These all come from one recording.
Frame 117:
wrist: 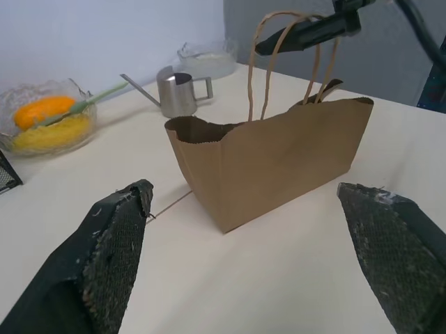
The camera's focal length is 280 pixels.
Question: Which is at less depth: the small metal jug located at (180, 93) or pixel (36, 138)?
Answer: Pixel (36, 138)

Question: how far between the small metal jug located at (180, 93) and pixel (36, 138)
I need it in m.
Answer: Roughly 0.261 metres

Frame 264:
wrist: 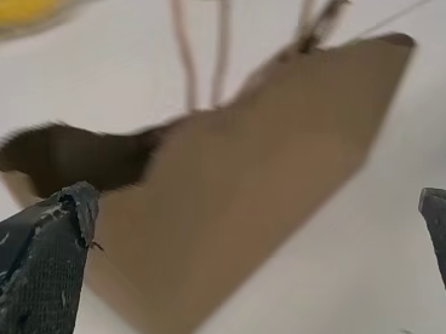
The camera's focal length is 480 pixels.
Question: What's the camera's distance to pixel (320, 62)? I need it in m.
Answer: Roughly 0.249 metres

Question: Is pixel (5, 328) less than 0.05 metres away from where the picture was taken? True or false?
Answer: False

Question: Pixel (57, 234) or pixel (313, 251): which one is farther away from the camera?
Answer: Pixel (313, 251)

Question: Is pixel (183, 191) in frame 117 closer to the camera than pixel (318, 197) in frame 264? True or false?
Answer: False

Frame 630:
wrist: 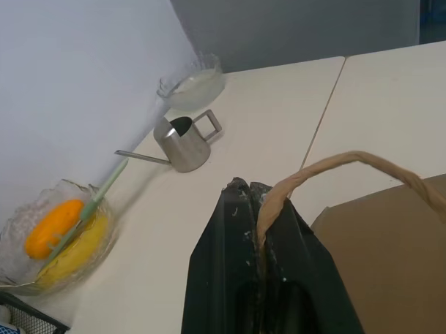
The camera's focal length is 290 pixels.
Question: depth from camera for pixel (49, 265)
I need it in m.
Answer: Roughly 0.389 metres

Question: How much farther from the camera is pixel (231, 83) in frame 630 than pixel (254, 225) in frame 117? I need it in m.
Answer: 0.371 metres

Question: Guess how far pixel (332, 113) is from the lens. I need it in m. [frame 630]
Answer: Roughly 0.452 metres

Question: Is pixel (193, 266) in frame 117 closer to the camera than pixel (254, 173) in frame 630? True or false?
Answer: True

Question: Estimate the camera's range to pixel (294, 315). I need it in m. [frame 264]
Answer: Roughly 0.276 metres

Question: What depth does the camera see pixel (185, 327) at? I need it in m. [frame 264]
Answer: Roughly 0.265 metres

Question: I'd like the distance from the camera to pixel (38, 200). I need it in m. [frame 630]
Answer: Roughly 0.510 metres

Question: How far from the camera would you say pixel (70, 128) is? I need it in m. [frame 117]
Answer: Roughly 0.480 metres

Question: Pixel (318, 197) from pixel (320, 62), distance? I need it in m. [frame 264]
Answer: Roughly 0.109 metres

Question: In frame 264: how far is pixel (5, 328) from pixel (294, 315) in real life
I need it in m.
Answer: Roughly 0.234 metres

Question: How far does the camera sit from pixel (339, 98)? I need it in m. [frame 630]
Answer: Roughly 0.473 metres

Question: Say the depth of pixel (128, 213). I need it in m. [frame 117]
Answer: Roughly 0.081 metres

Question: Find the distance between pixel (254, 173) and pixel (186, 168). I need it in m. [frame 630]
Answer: Roughly 0.132 metres

